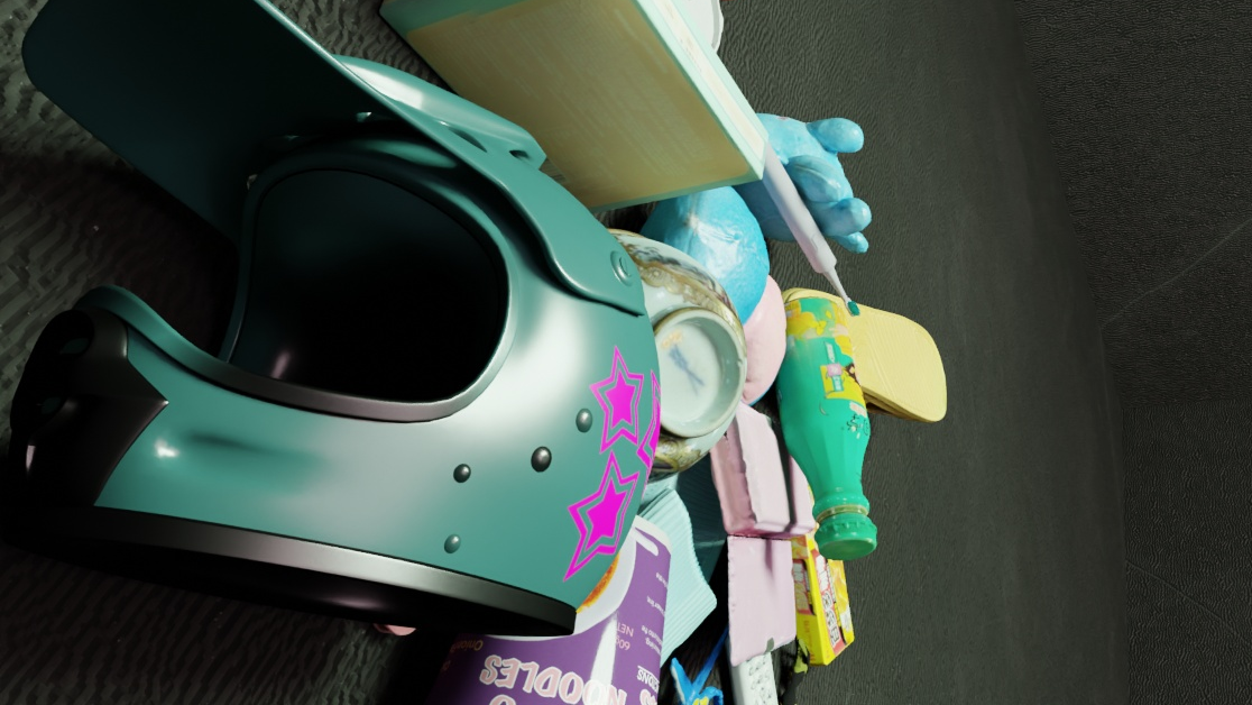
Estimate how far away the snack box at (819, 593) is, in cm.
92.6
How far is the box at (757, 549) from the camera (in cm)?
77.5
